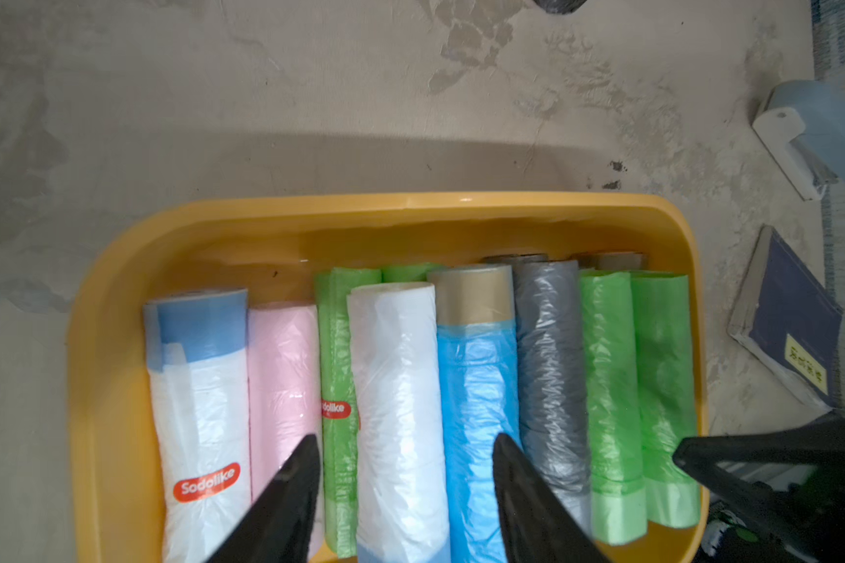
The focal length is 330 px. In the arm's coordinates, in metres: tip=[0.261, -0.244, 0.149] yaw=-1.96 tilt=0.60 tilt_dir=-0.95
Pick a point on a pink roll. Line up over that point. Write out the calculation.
Pink roll: at (280, 373)
Spot straight below the gripper: (364, 383)
Offset right in the image ≈ -0.037 m
Offset up in the image ≈ -0.002 m
Image right, in the arm's axes = (cos(yaw), sin(yaw)) = (cos(-1.96), sin(-1.96)) = (-0.379, -0.925)
Image up, in the arm's axes = (-sin(yaw), cos(yaw)) = (0.925, -0.379)
Move = offset right × image right + offset up × image up = -0.037 × (-0.379, -0.925) + (-0.002) × (0.925, -0.379) = (0.012, 0.035) m
New position = tip + move = (0.261, -0.244) + (0.012, 0.035) = (0.273, -0.209) m
Length of the move = √(0.012² + 0.035²) = 0.037 m
Lined up already (within 0.02 m)? 0.037 ≥ 0.02, so no
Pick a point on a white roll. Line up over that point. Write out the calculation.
White roll: at (395, 407)
Spot straight below the gripper: (364, 383)
Offset right in the image ≈ 0.013 m
Offset up in the image ≈ -0.010 m
Image right, in the arm's axes = (cos(yaw), sin(yaw)) = (cos(-1.96), sin(-1.96)) = (-0.379, -0.925)
Image up, in the arm's axes = (-sin(yaw), cos(yaw)) = (0.925, -0.379)
Move = offset right × image right + offset up × image up = 0.013 × (-0.379, -0.925) + (-0.010) × (0.925, -0.379) = (-0.014, -0.008) m
New position = tip + move = (0.261, -0.244) + (-0.014, -0.008) = (0.247, -0.252) m
Length of the move = √((-0.014)² + (-0.008)²) = 0.016 m
Lined up already (within 0.02 m)? 0.016 < 0.02, so yes
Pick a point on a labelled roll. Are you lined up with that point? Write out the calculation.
Labelled roll: at (197, 407)
Spot straight below the gripper: (364, 383)
Offset right in the image ≈ -0.073 m
Offset up in the image ≈ -0.012 m
Image right, in the arm's axes = (cos(yaw), sin(yaw)) = (cos(-1.96), sin(-1.96)) = (-0.379, -0.925)
Image up, in the arm's axes = (-sin(yaw), cos(yaw)) = (0.925, -0.379)
Move = offset right × image right + offset up × image up = -0.073 × (-0.379, -0.925) + (-0.012) × (0.925, -0.379) = (0.017, 0.072) m
New position = tip + move = (0.261, -0.244) + (0.017, 0.072) = (0.278, -0.172) m
Length of the move = √(0.017² + 0.072²) = 0.074 m
Lined up (within 0.02 m)? 0.074 ≥ 0.02, so no
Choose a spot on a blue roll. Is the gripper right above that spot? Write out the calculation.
Blue roll: at (478, 393)
Spot straight below the gripper: (364, 383)
Offset right in the image ≈ 0.054 m
Offset up in the image ≈ -0.009 m
Image right, in the arm's axes = (cos(yaw), sin(yaw)) = (cos(-1.96), sin(-1.96)) = (-0.379, -0.925)
Image up, in the arm's axes = (-sin(yaw), cos(yaw)) = (0.925, -0.379)
Move = offset right × image right + offset up × image up = 0.054 × (-0.379, -0.925) + (-0.009) × (0.925, -0.379) = (-0.029, -0.047) m
New position = tip + move = (0.261, -0.244) + (-0.029, -0.047) = (0.232, -0.291) m
Length of the move = √((-0.029)² + (-0.047)²) = 0.055 m
Lined up (within 0.02 m)? 0.055 ≥ 0.02, so no
